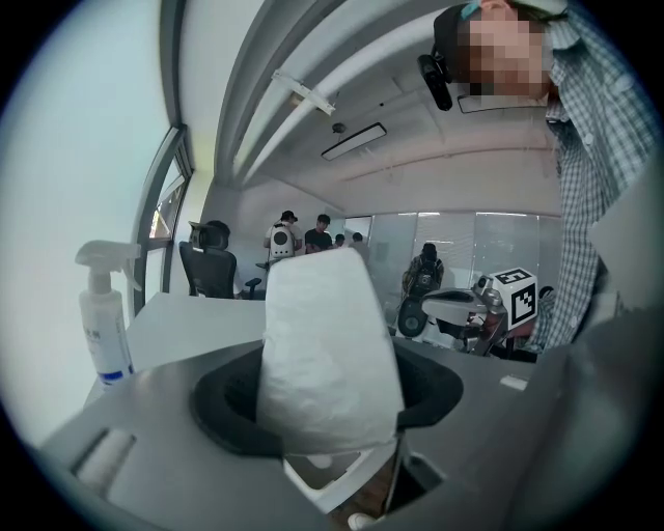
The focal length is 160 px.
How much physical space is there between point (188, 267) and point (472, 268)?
11.570ft

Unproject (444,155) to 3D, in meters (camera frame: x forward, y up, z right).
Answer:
(2.249, 2.088, 2.180)

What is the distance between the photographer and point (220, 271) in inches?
38.32

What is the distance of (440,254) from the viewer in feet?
7.935

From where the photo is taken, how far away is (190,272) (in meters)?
1.000

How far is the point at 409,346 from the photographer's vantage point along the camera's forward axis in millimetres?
62

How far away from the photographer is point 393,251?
10.262 ft

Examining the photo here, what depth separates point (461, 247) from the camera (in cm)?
216.7

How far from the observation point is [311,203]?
3542mm

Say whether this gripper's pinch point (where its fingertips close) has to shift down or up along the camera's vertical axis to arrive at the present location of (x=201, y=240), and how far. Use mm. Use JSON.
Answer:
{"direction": "up", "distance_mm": 210}

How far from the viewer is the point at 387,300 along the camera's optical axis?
307.5 cm

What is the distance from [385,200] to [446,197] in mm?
1311

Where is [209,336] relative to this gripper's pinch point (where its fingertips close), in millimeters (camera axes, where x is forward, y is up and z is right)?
(241, -152, -349)

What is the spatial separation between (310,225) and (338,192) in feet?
4.450

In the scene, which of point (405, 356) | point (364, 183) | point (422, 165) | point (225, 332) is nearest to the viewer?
point (405, 356)

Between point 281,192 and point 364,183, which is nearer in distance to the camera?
point 281,192

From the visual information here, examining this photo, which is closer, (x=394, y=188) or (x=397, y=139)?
(x=397, y=139)

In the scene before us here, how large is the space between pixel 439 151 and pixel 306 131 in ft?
8.124

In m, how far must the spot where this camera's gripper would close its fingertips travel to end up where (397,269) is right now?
3.190

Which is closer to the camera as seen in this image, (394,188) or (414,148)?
(414,148)

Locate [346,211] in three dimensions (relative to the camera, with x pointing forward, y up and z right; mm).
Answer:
(4198, 1461, 422)

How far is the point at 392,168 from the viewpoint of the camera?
3.168 metres

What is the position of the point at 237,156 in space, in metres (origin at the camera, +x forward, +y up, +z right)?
(1.392, 1.204, -1.045)

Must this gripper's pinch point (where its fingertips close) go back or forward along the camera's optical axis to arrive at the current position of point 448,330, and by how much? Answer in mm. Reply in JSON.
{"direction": "forward", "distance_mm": 121}

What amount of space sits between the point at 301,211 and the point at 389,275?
7.826 feet

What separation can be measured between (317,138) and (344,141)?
2.857ft

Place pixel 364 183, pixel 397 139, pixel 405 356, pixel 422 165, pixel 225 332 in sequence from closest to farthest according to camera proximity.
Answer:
pixel 405 356 < pixel 225 332 < pixel 397 139 < pixel 422 165 < pixel 364 183
